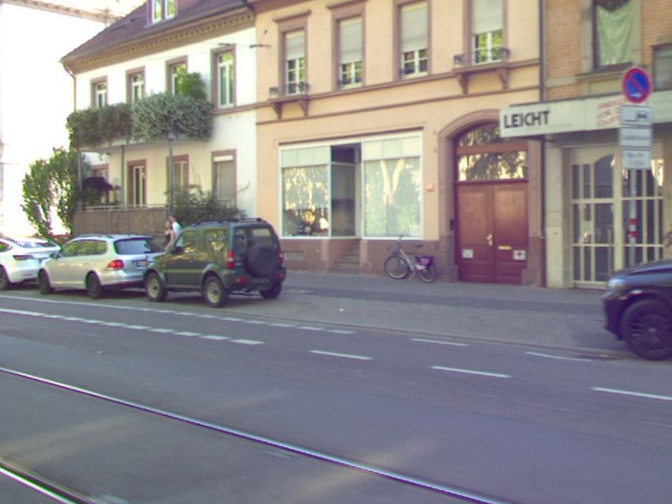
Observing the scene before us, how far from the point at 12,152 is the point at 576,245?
2918 centimetres

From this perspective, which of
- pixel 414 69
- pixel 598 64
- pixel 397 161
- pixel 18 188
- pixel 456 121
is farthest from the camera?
pixel 18 188

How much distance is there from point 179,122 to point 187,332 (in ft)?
46.1

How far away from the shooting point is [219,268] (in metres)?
16.6

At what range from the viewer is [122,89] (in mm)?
31128

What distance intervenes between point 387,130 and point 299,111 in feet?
11.3

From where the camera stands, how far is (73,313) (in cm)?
1721

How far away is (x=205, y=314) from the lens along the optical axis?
54.0ft

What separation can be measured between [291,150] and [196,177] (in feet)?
16.0

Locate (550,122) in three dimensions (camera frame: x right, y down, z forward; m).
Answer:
(4.33, -2.53, 15.74)

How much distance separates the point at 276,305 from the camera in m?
17.2

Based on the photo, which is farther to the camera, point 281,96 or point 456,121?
point 281,96

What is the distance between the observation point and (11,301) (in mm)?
21033

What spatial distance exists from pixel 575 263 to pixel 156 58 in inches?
697

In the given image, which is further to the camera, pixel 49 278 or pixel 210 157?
pixel 210 157

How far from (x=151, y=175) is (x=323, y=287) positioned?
11.7 m

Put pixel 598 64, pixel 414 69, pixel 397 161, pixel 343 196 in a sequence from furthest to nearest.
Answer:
1. pixel 414 69
2. pixel 343 196
3. pixel 397 161
4. pixel 598 64

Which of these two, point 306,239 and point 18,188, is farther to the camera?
point 18,188

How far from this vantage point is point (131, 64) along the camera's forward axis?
3056 cm

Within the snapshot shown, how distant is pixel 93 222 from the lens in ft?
97.7

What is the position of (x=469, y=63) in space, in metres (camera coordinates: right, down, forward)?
(3.32, -4.54, 19.49)

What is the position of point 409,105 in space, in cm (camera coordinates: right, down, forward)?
(194, -372, 2078)

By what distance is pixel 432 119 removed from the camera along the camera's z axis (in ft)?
66.6
